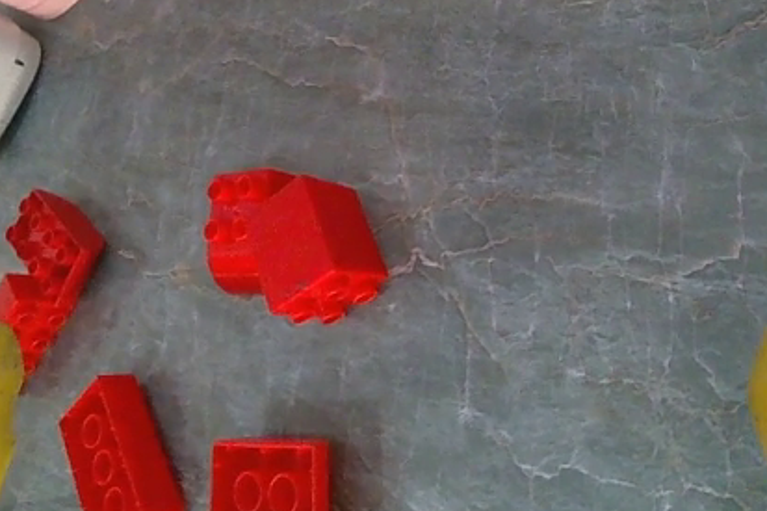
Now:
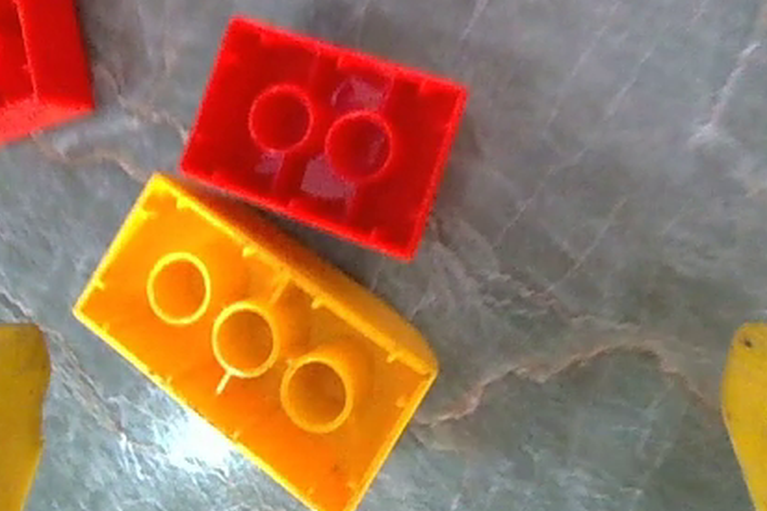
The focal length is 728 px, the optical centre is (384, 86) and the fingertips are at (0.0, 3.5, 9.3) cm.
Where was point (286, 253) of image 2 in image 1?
out of view
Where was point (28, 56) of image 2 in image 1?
[136, 498]
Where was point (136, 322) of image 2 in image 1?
out of view
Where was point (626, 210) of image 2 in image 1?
[443, 477]
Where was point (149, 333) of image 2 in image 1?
out of view
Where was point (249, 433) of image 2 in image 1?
out of view
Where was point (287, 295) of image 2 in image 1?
out of view
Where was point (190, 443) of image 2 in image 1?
out of view
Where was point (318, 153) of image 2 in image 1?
[267, 505]
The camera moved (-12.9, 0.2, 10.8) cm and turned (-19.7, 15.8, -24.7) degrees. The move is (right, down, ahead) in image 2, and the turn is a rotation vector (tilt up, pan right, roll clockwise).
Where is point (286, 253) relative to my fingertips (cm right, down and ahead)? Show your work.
Match in image 1: out of view, so can't triangulate
Estimated depth ≈ 13.9 cm
Right of the camera = (x − centre x) × depth / focal length = (286 − 384) × 13.9 / 728 = -1.9 cm
Down from the camera = (y − centre y) × depth / focal length = (253 − 86) × 13.9 / 728 = 3.2 cm
Offset = (right, down, depth) − fingertips = (-1.9, 3.2, 13.9) − (0.0, 3.5, 9.3) = (-1.9, -0.3, 4.6) cm
Between the fingers? no
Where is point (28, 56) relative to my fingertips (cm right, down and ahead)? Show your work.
Match in image 1: (136, 498)
Lens distortion: small
Without the rotation = (136, 498) rotated by (19.7, -15.8, 24.7) degrees = (-186, 71)
Shift in x = -186 − 28 = -214 px
Pixels from centre = -186 − 384 = -570 px
Depth = (focal length × move right − pixels from centre × move ahead) / shift = (728 × (-12.9) − (-570) × 10.8) / (-214) = (-9391.2 − (-6156)) / (-214) = -3235.2 / (-214) = 15.1 cm
Right of the camera = (x − centre x) × depth / focal length = (28 − 384) × 15.1 / 728 = -7.4 cm
Down from the camera = (y − centre y) × depth / focal length = (56 − 86) × 15.1 / 728 = -0.6 cm
Offset = (right, down, depth) − fingertips = (-7.4, -0.6, 15.1) − (0.0, 3.5, 9.3) = (-7.4, -4.1, 5.8) cm
Between the fingers? no
